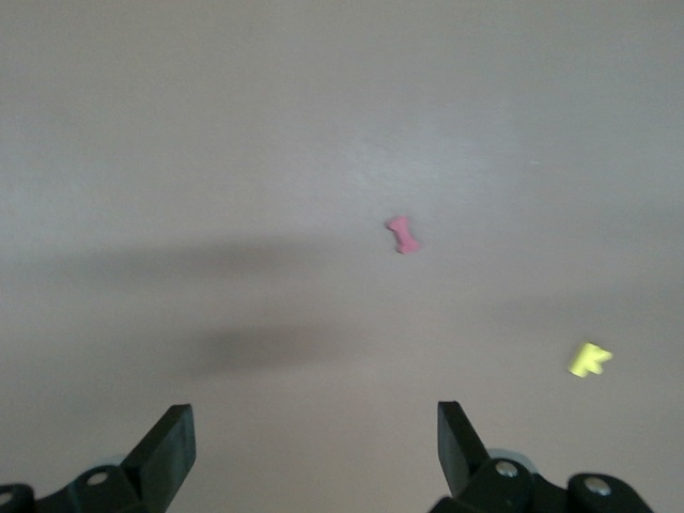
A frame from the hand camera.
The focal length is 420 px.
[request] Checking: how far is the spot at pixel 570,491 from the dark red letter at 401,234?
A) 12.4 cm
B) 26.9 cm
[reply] B
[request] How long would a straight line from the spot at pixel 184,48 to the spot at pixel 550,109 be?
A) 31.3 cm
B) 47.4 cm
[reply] A
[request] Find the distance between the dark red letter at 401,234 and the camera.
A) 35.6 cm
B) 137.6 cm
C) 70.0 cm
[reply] A
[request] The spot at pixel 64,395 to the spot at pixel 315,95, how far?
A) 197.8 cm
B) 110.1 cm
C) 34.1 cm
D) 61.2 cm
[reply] C
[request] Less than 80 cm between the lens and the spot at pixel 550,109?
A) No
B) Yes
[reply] B
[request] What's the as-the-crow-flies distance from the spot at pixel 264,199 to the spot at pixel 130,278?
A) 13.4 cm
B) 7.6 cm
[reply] A
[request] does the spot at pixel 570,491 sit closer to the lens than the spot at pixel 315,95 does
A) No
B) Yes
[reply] B
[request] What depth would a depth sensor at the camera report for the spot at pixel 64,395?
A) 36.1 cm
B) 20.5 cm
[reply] A
